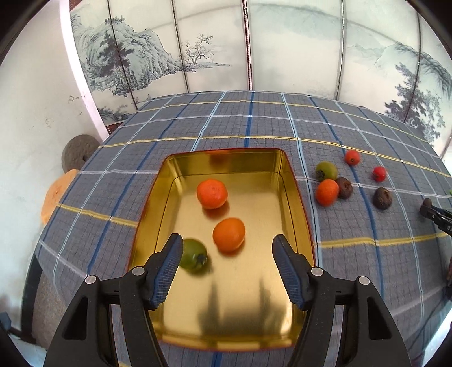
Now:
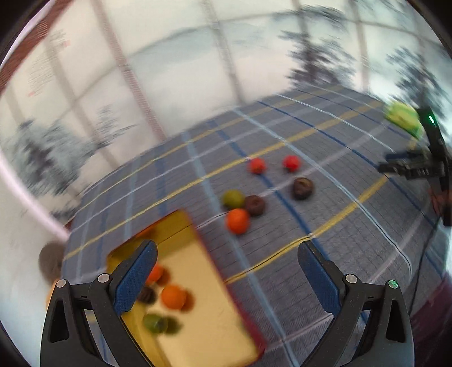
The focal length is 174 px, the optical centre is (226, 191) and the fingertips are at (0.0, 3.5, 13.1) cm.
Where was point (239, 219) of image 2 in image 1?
[335, 190]
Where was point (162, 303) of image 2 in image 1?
[212, 235]
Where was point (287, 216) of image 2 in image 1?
[365, 214]
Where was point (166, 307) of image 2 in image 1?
[213, 242]
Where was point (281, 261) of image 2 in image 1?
[349, 250]
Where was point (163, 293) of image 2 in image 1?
[219, 225]
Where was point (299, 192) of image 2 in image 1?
[380, 200]
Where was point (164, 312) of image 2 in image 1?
[206, 247]
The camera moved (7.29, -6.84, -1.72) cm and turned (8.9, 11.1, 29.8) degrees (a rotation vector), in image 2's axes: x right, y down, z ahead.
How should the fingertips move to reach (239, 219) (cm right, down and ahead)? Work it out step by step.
Same point in image 1: (335, 190)
Lens distortion: too large to triangulate
Depth by eye ≈ 24.1 cm
Right of the camera = (x - centre x) · depth / focal length = (239 - 226) · 24.1 / 174 = 1.8 cm
Down from the camera = (y - centre y) · depth / focal length = (219 - 191) · 24.1 / 174 = 3.9 cm
From the fingertips = (right, down, depth) - fingertips = (1.8, 3.9, 24.1) - (0.0, 3.5, 13.1) = (1.8, 0.4, 11.0) cm
Between the fingers? no
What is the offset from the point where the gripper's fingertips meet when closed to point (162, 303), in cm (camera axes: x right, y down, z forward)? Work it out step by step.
Same point in image 1: (212, 235)
Lens distortion: too large to triangulate
Depth by eye ≈ 18.5 cm
Right of the camera ≈ -8.5 cm
Down from the camera ≈ 14.9 cm
From the fingertips = (right, down, depth) - fingertips = (-8.5, 14.9, 18.5) - (0.0, 3.5, 13.1) = (-8.5, 11.4, 5.4) cm
Between the fingers? no
